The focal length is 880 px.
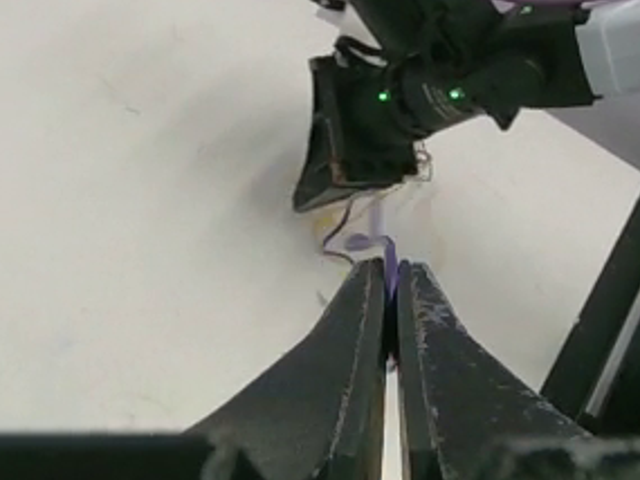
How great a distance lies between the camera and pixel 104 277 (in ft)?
2.195

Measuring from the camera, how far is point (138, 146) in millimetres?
744

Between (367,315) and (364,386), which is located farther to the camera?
(367,315)

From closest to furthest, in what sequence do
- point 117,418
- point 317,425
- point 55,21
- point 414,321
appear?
point 317,425 → point 414,321 → point 117,418 → point 55,21

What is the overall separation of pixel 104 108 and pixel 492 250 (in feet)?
1.164

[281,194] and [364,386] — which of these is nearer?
[364,386]

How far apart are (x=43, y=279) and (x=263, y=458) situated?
61.8 centimetres

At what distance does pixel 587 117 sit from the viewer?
3.054 ft

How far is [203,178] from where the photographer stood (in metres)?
0.740

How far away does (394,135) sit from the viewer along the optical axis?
0.609m

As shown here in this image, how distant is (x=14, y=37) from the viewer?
78.4cm

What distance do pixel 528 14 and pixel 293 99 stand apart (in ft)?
1.147

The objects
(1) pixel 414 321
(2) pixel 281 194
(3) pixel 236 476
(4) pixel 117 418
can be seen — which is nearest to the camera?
(3) pixel 236 476

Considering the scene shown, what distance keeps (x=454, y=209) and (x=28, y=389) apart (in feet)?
1.243

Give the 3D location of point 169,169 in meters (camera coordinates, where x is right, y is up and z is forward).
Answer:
(-0.123, 0.059, 0.739)

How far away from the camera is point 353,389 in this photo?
0.091m

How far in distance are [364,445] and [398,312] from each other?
0.044 meters

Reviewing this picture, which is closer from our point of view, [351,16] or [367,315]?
[367,315]

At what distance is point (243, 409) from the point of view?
87 millimetres

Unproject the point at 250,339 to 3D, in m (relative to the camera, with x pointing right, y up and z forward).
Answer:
(-0.050, -0.073, 0.667)

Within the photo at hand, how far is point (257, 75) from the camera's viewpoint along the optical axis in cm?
82.3

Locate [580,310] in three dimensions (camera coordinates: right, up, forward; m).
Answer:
(0.225, -0.061, 0.750)

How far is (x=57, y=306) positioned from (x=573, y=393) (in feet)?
1.321
